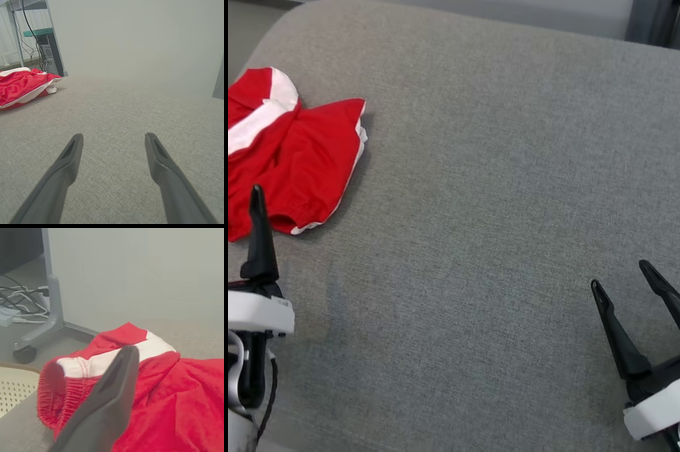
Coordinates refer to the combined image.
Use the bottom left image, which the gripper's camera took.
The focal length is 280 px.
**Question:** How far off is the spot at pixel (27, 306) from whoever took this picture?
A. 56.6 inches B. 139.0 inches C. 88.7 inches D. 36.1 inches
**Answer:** A

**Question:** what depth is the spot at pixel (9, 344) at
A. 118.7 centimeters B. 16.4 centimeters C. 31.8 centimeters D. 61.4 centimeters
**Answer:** A

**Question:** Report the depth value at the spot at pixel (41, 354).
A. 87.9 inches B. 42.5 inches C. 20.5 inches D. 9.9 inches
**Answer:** B

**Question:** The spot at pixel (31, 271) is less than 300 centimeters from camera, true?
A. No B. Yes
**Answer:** B

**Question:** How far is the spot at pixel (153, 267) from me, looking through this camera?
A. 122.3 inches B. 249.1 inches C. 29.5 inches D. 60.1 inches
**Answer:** C

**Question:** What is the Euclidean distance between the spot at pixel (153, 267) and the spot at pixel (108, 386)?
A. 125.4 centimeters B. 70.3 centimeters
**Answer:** B

